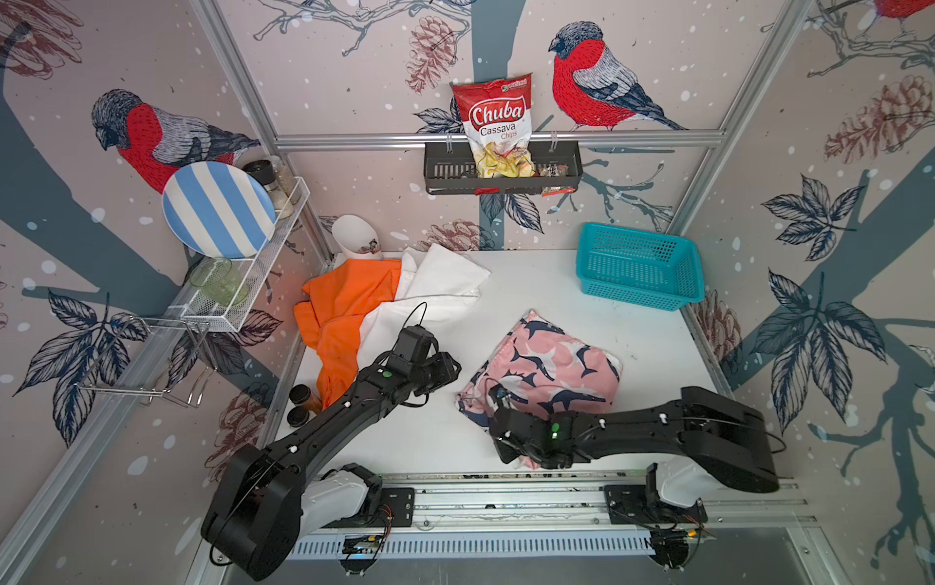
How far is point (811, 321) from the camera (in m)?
0.732
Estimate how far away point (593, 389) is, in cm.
89.1
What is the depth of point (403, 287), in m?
1.087
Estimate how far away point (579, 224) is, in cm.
121.6
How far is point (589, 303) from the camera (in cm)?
109.8
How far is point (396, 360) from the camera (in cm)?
66.0
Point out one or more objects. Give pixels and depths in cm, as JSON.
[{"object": "orange cloth", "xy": [336, 304], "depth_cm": 107.5}, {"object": "teal plastic basket", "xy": [655, 269], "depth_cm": 117.9}, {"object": "white patterned cup", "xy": [357, 239], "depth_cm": 112.3}]
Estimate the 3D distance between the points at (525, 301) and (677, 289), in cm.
47.8
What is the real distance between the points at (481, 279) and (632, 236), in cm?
51.3
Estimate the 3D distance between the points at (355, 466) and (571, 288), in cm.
77.8
